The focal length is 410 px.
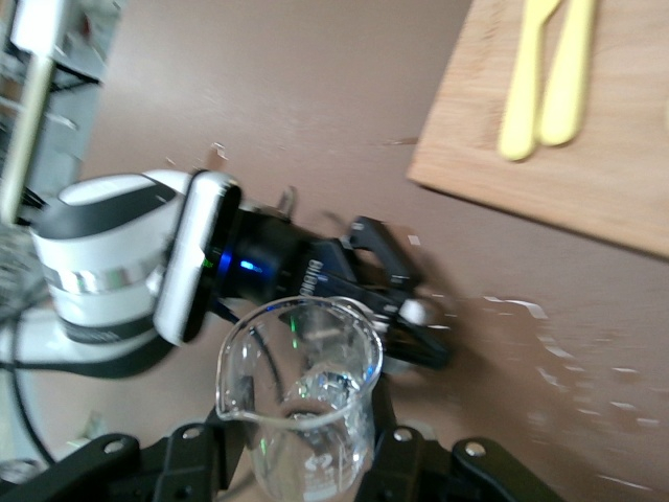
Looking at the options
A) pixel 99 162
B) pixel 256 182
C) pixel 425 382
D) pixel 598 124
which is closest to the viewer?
pixel 598 124

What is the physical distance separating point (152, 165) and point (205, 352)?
16.31 inches

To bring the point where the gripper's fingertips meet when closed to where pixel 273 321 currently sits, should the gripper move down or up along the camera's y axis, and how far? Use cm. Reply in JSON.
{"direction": "up", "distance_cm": 3.2}

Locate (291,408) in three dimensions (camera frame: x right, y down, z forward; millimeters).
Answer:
(-17, 58, 151)

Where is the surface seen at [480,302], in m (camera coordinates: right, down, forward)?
(0.104, 0.036, 0.294)

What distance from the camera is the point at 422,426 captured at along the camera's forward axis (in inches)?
11.08

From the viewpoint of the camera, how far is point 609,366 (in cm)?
23.5

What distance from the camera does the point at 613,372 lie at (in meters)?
0.234

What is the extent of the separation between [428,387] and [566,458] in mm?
100

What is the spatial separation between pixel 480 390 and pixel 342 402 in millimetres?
173

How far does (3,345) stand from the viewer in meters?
0.371

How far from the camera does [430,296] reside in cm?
32.2

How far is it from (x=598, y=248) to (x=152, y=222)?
0.323 meters

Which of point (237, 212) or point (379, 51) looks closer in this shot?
point (237, 212)

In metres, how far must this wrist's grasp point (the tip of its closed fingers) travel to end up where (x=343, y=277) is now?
0.119

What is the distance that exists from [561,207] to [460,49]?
15.2 centimetres

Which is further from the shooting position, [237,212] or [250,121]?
[250,121]

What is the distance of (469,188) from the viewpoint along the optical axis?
294 millimetres

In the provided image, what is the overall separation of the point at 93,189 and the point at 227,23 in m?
0.449

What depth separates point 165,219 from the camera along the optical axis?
1.101 feet

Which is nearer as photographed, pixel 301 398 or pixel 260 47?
pixel 301 398

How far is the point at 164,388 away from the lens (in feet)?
1.973

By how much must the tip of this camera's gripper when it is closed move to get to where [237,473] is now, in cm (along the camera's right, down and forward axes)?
(-10.2, 19.0, 29.1)

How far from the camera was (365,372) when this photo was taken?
14.7 cm

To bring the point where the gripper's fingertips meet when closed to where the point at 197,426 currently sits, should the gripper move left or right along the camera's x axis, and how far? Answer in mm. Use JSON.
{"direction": "left", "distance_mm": 31}

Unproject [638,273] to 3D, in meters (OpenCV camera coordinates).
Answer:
(0.174, 0.012, 0.232)

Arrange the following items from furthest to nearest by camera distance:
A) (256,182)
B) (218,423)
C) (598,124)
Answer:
(256,182) → (598,124) → (218,423)
